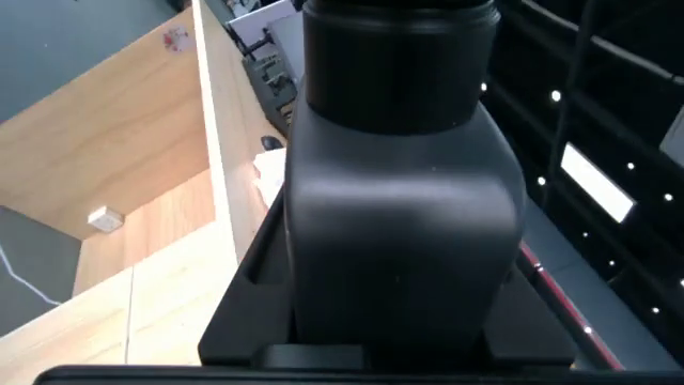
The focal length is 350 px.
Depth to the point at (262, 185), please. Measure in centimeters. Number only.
57.7
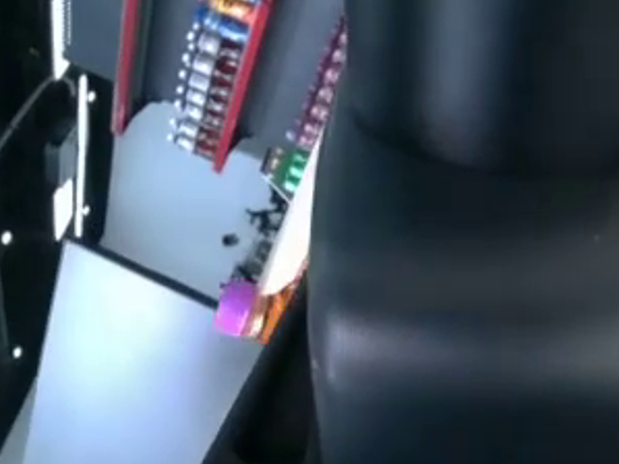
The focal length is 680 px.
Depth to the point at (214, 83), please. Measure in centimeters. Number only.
232.8
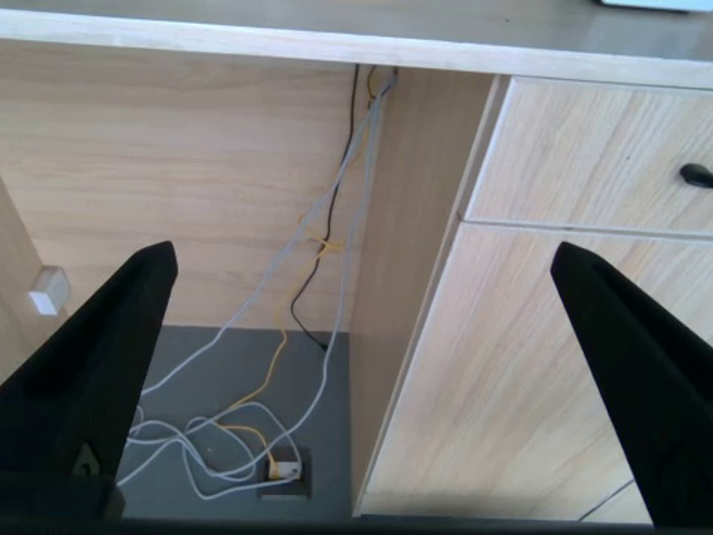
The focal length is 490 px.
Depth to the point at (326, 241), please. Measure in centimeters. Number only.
113.6
